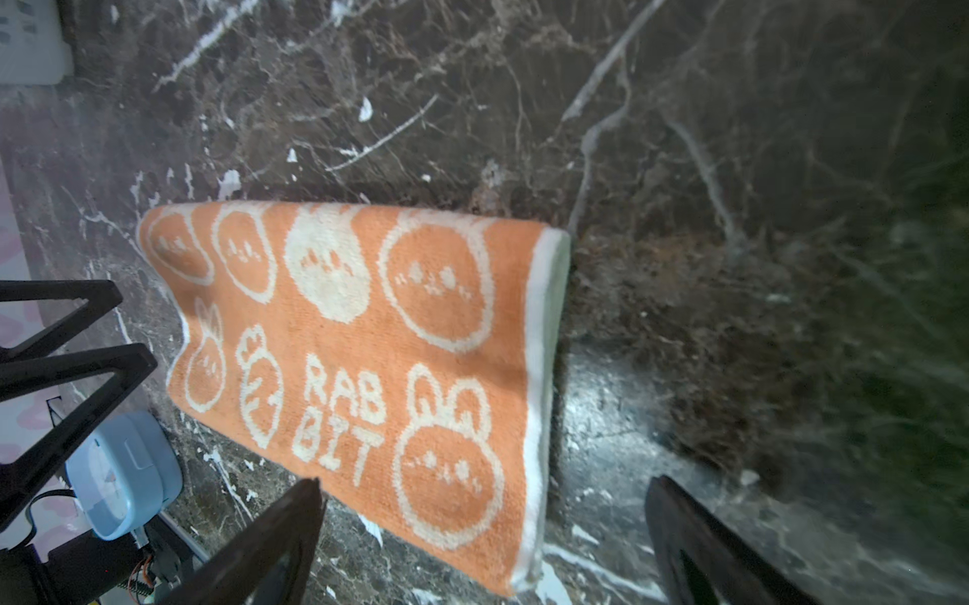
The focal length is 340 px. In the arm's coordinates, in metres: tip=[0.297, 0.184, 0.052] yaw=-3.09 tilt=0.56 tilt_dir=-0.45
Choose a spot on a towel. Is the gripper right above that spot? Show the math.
Towel: at (371, 322)
Going straight down, the gripper lands at: (517, 442)
Offset right in the image ≈ -0.063 m
Offset up in the image ≈ 0.033 m
Image right, in the arm's axes = (cos(yaw), sin(yaw)) = (cos(-3.09), sin(-3.09)) = (-0.999, -0.052)
Image up, in the arm's axes = (-sin(yaw), cos(yaw)) = (0.052, -0.999)
Move = offset right · image right + offset up · image up = -0.063 · (-0.999, -0.052) + 0.033 · (0.052, -0.999) = (0.065, -0.030) m
Target = tip + move = (0.297, 0.184) + (0.065, -0.030) = (0.362, 0.154) m
Length of the move = √(0.065² + (-0.030)²) = 0.072 m
Lined up (within 0.02 m)? 0.072 ≥ 0.02, so no
